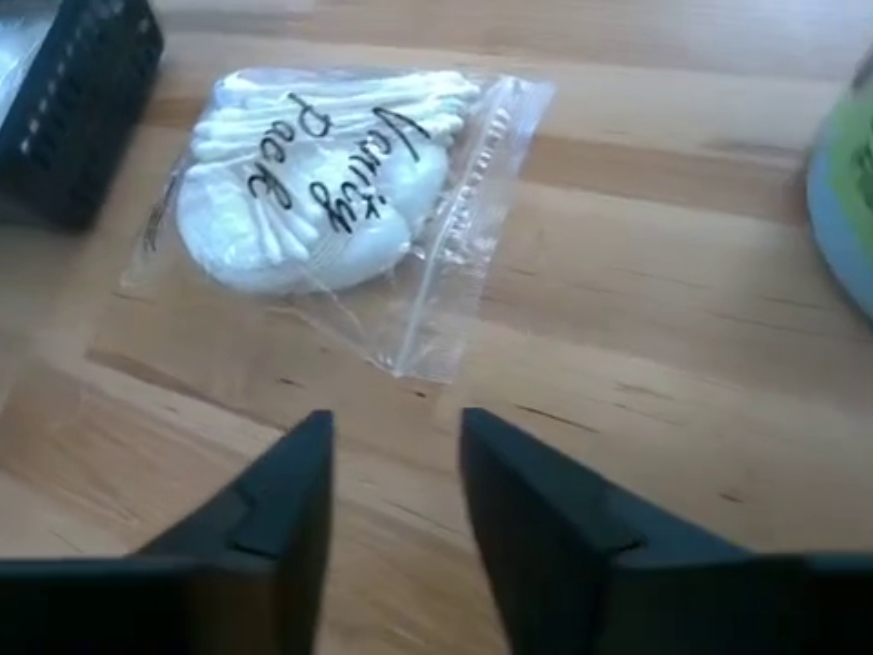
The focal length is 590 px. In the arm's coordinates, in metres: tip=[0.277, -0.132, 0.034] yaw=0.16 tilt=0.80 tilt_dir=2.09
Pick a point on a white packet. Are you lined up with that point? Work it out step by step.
White packet: at (331, 210)
Spot straight below the gripper: (450, 460)
Error right in the image ≈ -0.023 m
Error up in the image ≈ 0.061 m
Image right, in the arm's axes = (cos(yaw), sin(yaw)) = (cos(0.16), sin(0.16)) = (0.987, 0.159)
Image up, in the arm's axes = (-sin(yaw), cos(yaw)) = (-0.159, 0.987)
Move = error right × image right + error up × image up = -0.023 × (0.987, 0.159) + 0.061 × (-0.159, 0.987) = (-0.032, 0.057) m
New position = tip + move = (0.277, -0.132) + (-0.032, 0.057) = (0.245, -0.075) m
Length of the move = √((-0.032)² + 0.057²) = 0.065 m
Lined up (within 0.02 m)? 0.065 ≥ 0.02, so no
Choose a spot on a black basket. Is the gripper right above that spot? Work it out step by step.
Black basket: at (40, 182)
Spot straight below the gripper: (450, 460)
Error right in the image ≈ -0.114 m
Error up in the image ≈ 0.084 m
Image right, in the arm's axes = (cos(yaw), sin(yaw)) = (cos(0.16), sin(0.16)) = (0.987, 0.159)
Image up, in the arm's axes = (-sin(yaw), cos(yaw)) = (-0.159, 0.987)
Move = error right × image right + error up × image up = -0.114 × (0.987, 0.159) + 0.084 × (-0.159, 0.987) = (-0.126, 0.065) m
New position = tip + move = (0.277, -0.132) + (-0.126, 0.065) = (0.151, -0.067) m
Length of the move = √((-0.126)² + 0.065²) = 0.142 m
Lined up (within 0.02 m)? 0.142 ≥ 0.02, so no
